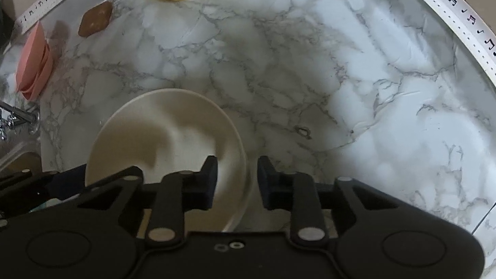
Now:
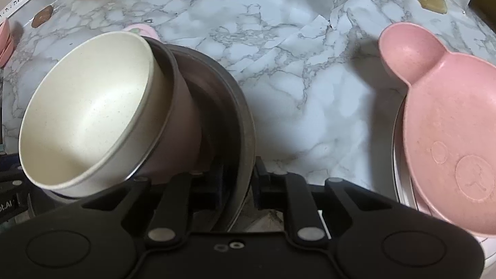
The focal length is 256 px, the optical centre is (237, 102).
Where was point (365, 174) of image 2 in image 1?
out of view
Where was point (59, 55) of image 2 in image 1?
hidden
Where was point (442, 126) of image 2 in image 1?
out of view
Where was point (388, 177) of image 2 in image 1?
out of view
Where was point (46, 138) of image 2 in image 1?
out of view
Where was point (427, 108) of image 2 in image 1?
out of view
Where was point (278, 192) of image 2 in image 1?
on the gripper
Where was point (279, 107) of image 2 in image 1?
out of view
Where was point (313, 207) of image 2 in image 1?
on the gripper
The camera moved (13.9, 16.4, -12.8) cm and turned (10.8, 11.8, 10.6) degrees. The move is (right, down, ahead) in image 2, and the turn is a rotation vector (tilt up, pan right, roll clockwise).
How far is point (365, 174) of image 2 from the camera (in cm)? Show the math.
Match in image 1: out of view, so can't triangulate
Depth by eye ≈ 17.9 cm
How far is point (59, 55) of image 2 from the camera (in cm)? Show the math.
Match in image 1: hidden, so can't triangulate
Depth by eye ≈ 31.5 cm
